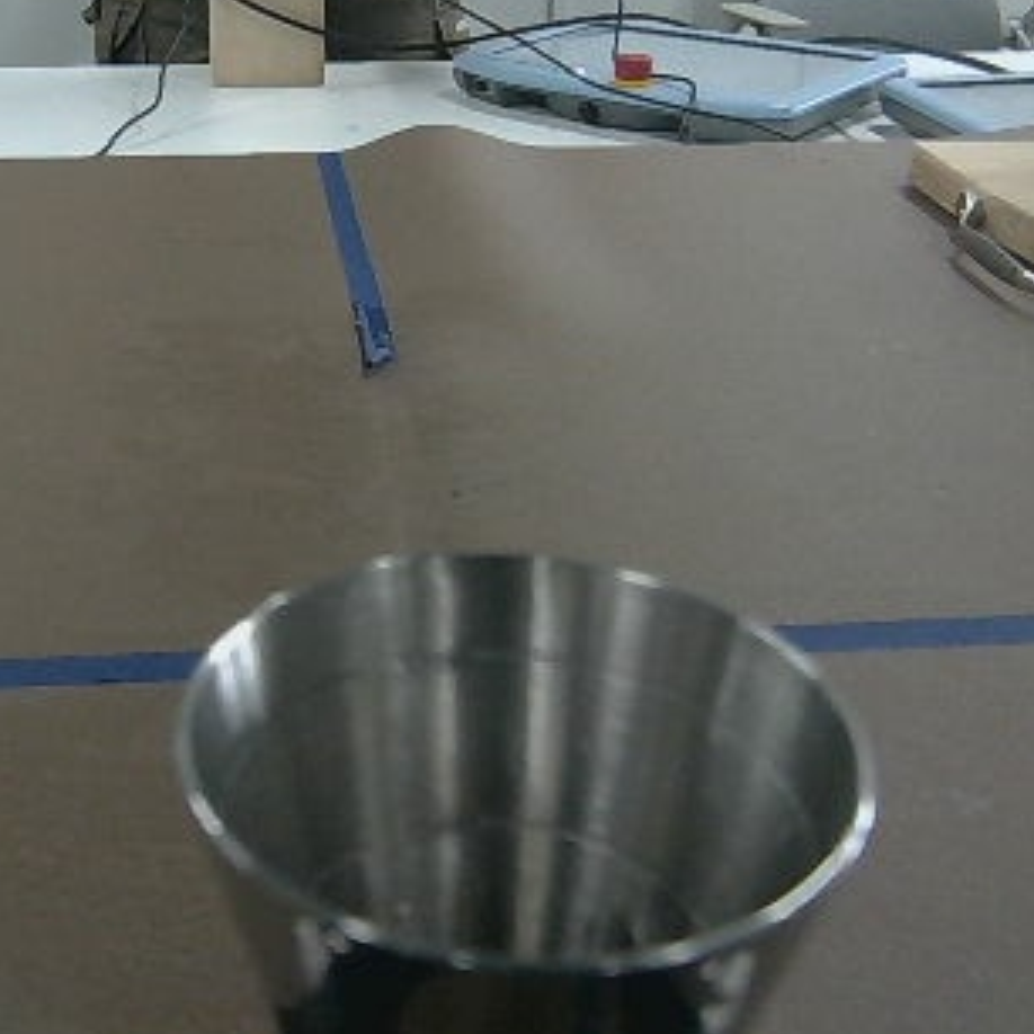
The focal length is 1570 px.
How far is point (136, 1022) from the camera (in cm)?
23.8
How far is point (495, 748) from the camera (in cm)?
13.8
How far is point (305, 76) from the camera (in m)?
1.283
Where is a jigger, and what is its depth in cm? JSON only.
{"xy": [518, 819], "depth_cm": 13.8}
